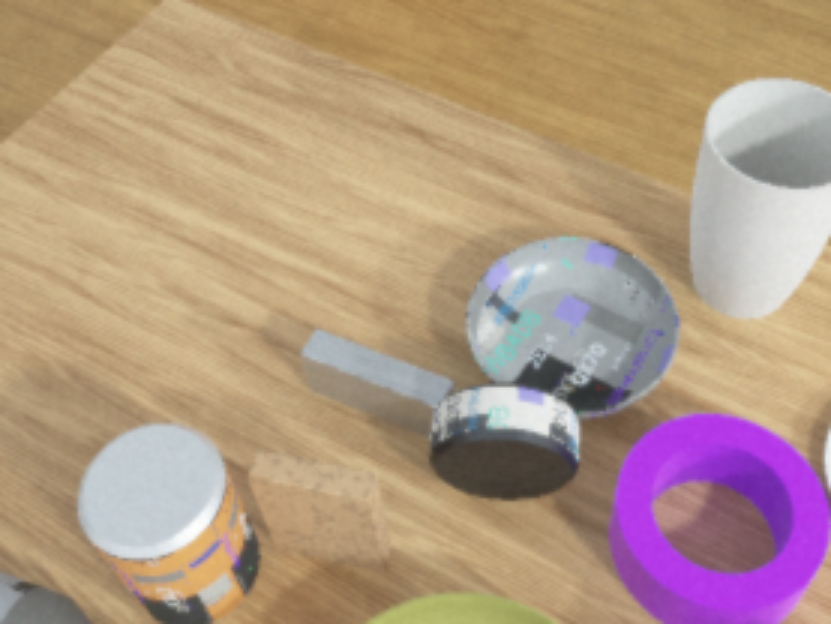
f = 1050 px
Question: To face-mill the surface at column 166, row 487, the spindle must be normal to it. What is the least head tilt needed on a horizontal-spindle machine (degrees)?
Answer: 90

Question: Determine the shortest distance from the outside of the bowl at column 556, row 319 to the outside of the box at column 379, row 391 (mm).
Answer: 23

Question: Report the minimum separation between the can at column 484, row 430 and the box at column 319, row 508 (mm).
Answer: 40

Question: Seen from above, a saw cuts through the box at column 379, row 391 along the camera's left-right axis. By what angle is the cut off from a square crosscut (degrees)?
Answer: 59

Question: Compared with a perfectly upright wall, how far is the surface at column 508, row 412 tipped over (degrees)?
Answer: 87

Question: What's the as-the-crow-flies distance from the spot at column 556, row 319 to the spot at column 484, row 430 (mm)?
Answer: 152

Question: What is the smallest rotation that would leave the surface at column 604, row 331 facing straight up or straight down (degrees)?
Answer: 0

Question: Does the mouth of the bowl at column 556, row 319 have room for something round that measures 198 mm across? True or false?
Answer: false

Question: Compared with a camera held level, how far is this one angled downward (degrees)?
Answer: 55

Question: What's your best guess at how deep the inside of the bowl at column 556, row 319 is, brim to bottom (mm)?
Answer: 27

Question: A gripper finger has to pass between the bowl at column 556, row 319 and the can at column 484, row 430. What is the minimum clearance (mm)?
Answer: 9

